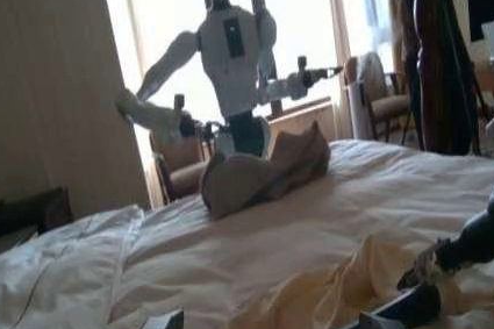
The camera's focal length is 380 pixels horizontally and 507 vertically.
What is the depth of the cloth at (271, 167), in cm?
137.4
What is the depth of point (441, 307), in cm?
53.0
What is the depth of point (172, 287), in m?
0.829
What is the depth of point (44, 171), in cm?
307.6
